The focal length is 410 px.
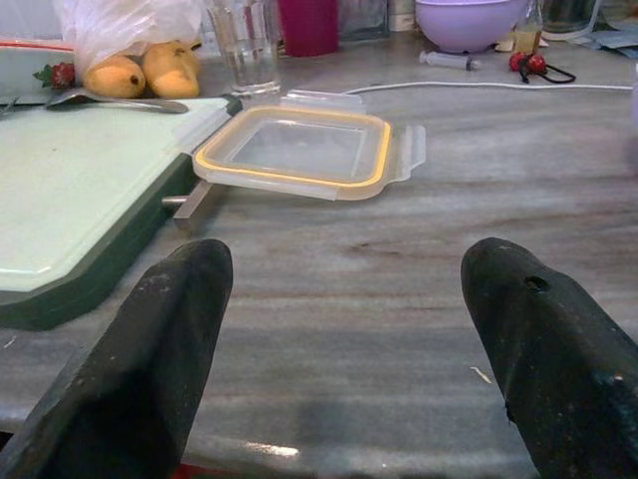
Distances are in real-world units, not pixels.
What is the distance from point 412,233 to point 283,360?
105 mm

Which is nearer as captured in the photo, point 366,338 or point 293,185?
point 366,338

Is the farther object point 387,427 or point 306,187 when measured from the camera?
point 306,187

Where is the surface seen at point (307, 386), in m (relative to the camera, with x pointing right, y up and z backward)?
(-0.006, -0.057, -0.160)

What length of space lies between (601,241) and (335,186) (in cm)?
14.6

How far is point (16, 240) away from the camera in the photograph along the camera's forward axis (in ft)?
0.748

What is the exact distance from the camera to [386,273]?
0.205m

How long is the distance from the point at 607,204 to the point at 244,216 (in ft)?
0.712

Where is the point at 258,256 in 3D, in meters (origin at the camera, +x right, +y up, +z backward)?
(-0.035, -0.009, -0.226)

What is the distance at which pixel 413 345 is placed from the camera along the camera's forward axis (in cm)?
16.9

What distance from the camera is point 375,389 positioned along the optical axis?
15.6 centimetres

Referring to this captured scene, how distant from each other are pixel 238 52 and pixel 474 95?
248 mm

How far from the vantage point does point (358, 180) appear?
259 millimetres

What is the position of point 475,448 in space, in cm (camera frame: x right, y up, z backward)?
(5.1, -6.9, -13.5)

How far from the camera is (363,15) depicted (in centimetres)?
62.5

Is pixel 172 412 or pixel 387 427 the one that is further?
pixel 387 427

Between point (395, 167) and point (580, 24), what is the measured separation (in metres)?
0.435

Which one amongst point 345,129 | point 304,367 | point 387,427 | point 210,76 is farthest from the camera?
point 210,76

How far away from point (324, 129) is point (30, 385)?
10.13 inches

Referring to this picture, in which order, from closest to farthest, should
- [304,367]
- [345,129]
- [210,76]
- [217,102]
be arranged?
[304,367] → [345,129] → [217,102] → [210,76]

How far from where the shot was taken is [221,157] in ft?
0.941

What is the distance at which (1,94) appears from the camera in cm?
41.4

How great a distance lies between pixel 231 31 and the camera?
1.374 feet
